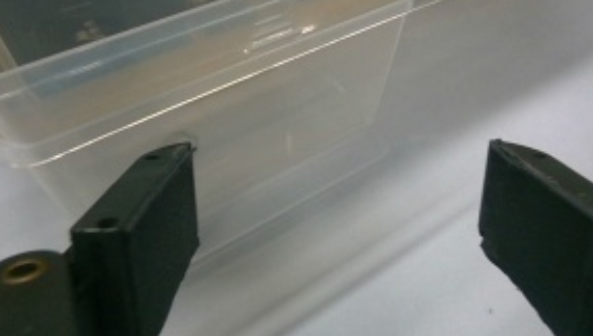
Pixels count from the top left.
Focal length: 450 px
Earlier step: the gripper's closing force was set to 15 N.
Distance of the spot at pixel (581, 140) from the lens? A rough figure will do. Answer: approx. 21 cm
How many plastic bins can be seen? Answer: There is one plastic bin.
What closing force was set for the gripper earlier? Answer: The gripper's closing force was set to 15 N.
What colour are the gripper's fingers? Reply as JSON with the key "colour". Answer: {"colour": "black"}
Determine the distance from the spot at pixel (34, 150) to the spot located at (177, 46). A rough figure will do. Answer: approx. 3 cm
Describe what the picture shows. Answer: A clear plastic bin sits on a pale, smooth surface, with the two dark fingers of an open gripper in front of it.
